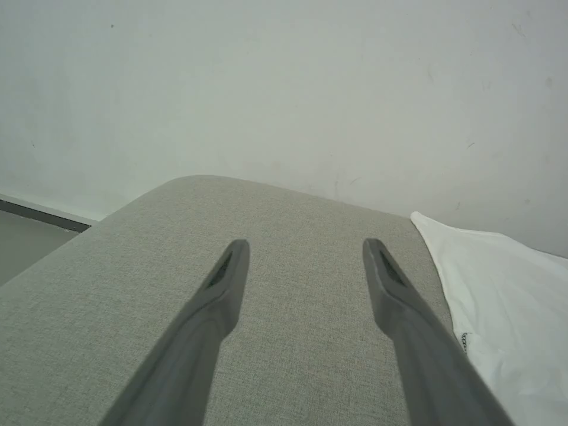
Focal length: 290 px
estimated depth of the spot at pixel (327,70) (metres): 0.529
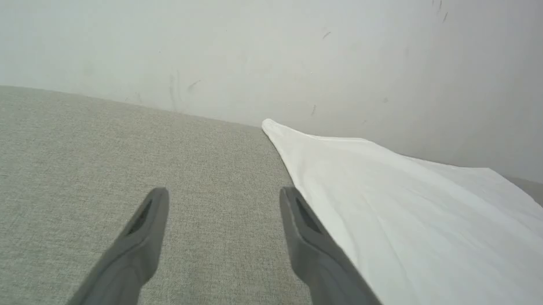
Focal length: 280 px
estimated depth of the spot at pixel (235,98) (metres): 0.506
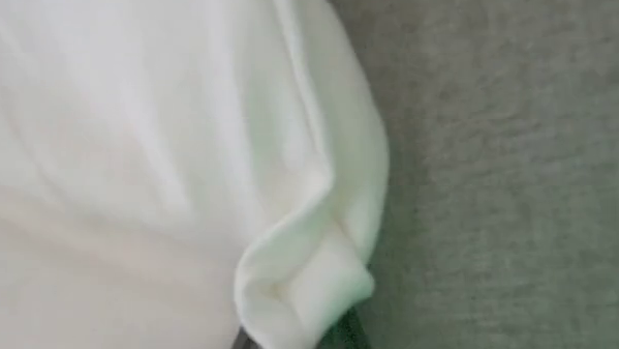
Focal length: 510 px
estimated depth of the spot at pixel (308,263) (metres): 0.081
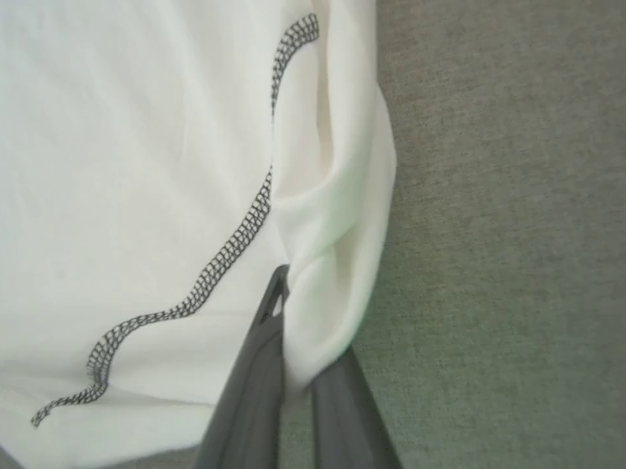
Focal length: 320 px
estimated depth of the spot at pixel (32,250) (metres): 0.156
